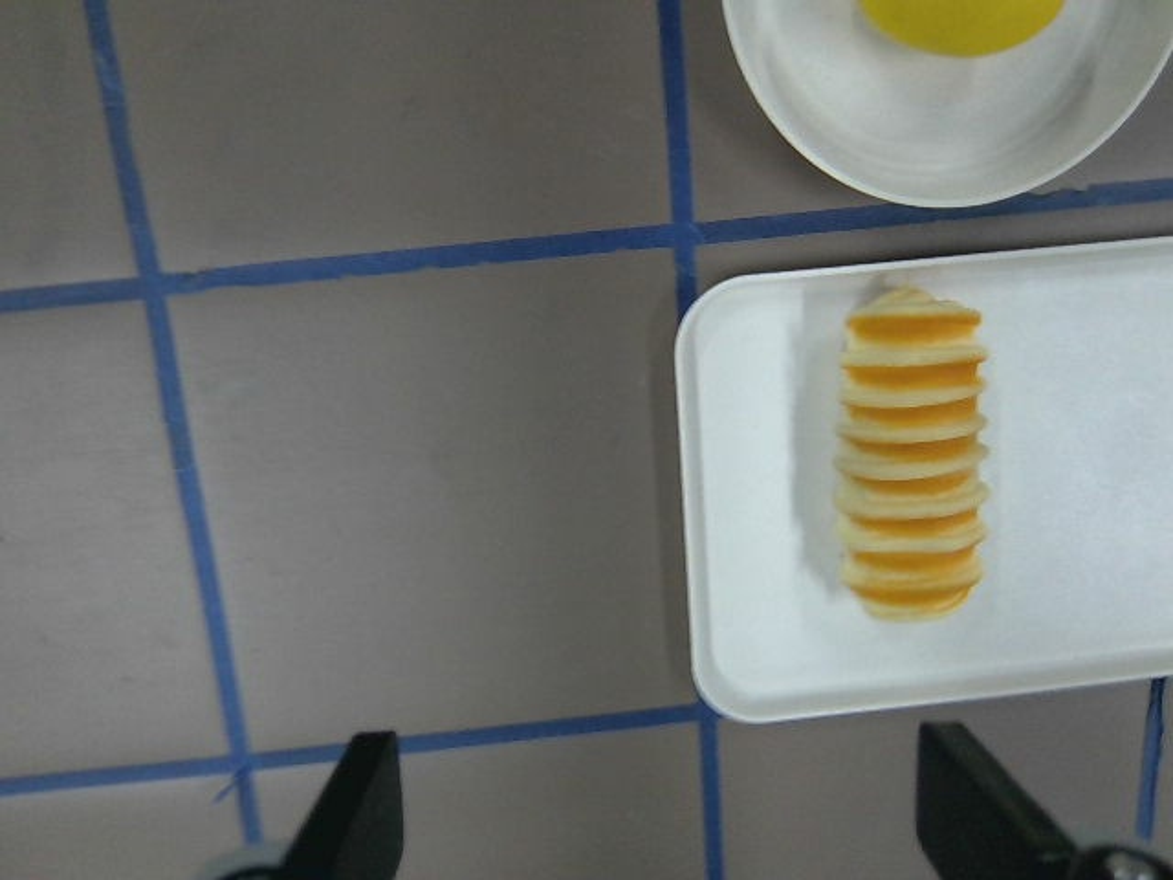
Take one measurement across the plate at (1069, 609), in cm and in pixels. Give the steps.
Physical size ≈ 22.7 cm
Opposite edges: (915, 260), (954, 698)
Size in the image = √((954 - 915)² + (698 - 260)²) = 440 px
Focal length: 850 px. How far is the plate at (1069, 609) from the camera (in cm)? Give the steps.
Depth = focal length × physical size / size in the image = 850 × 22.7 / 440 = 43.9 cm
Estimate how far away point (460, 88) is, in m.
0.364
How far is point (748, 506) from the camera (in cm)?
41.1
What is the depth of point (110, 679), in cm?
41.8
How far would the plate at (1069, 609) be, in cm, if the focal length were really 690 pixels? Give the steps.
Depth = focal length × physical size / size in the image = 690 × 22.7 / 440 = 35.6 cm
